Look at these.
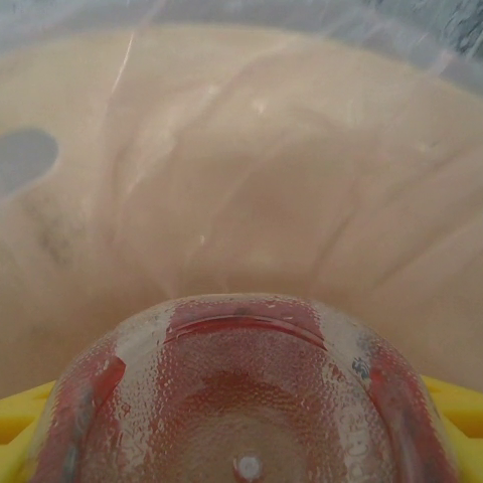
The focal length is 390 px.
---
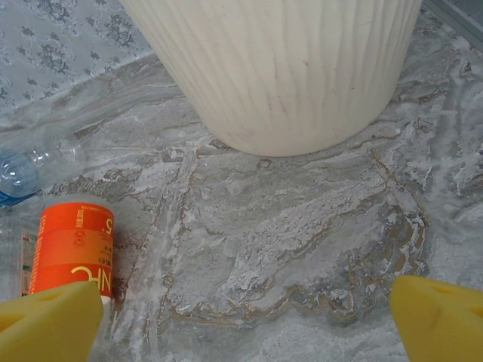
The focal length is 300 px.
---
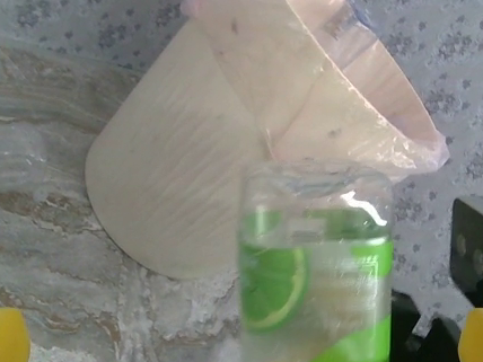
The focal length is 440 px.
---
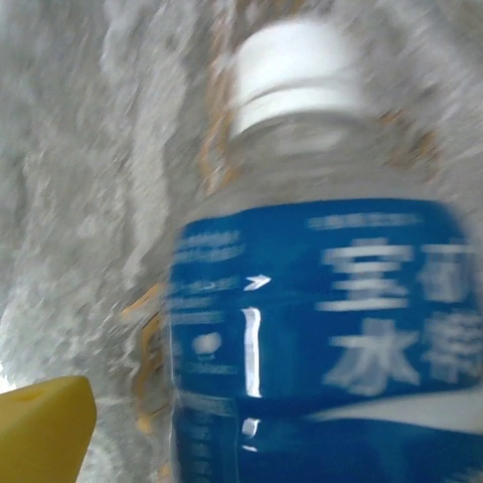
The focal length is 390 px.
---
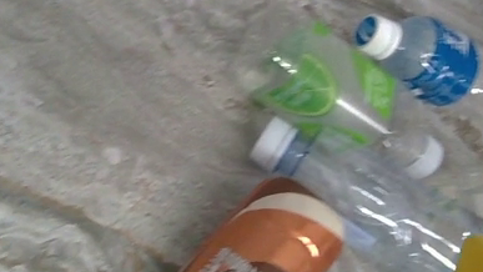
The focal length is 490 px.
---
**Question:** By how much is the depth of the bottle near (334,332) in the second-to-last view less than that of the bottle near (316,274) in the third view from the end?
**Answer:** 10.1cm

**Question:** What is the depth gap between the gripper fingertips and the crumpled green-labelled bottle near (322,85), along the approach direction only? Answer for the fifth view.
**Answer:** 20.2cm

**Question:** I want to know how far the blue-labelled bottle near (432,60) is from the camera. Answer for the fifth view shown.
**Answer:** 36.1cm

